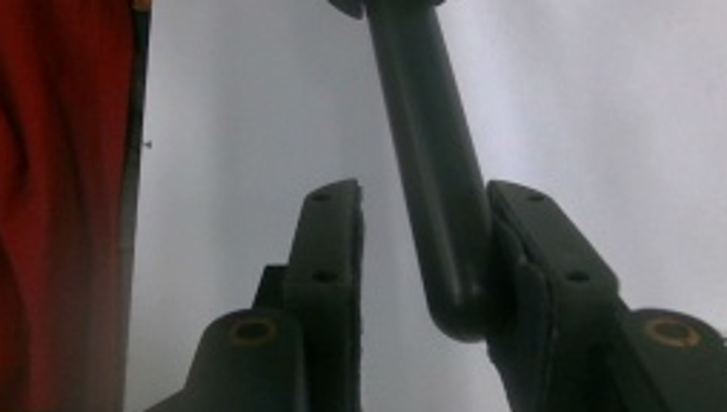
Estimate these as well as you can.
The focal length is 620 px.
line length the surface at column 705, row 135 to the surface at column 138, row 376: 17 centimeters
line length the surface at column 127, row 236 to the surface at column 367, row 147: 12 centimeters
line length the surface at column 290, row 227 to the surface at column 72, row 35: 15 centimeters
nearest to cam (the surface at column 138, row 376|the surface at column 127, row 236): the surface at column 138, row 376
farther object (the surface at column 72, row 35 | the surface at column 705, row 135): the surface at column 72, row 35
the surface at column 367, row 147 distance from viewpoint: 18 centimeters
